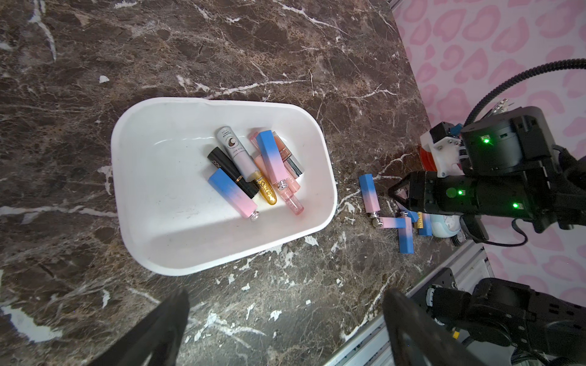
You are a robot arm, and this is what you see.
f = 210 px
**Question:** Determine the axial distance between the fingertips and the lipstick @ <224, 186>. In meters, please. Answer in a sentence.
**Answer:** The remaining forward travel before the fingers are even with the lipstick @ <224, 186> is 0.170 m.

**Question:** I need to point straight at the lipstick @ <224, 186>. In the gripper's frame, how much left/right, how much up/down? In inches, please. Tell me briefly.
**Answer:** Move the gripper 3.1 in left and 1.4 in down.

